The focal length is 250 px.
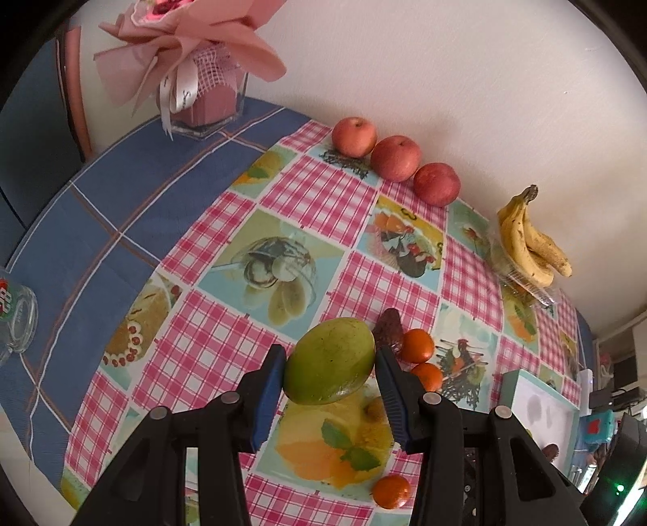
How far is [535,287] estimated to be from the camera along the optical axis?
11.41 inches

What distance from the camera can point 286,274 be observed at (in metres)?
0.242

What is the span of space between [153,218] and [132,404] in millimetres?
197

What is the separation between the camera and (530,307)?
33.8 cm

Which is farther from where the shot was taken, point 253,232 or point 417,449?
point 253,232

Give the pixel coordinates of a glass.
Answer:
[16, 316]

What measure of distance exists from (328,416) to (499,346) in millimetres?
251

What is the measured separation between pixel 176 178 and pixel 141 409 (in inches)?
10.60

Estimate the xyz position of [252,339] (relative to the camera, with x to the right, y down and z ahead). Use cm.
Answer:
(-6.5, 4.7, 20.6)

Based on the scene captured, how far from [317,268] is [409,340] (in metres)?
0.116

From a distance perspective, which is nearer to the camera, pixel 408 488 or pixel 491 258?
pixel 408 488

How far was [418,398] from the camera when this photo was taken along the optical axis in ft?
0.246

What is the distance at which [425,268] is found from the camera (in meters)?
0.290

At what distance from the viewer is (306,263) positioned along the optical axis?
0.253 m

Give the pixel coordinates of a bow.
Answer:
(184, 91)

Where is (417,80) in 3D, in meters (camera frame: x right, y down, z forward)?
(0.144, -0.328, 0.279)

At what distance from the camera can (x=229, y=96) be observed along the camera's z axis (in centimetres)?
28.4

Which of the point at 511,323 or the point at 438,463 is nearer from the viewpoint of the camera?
the point at 438,463

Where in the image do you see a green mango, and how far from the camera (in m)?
(328,361), 0.099 m

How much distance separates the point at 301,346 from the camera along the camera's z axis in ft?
0.349
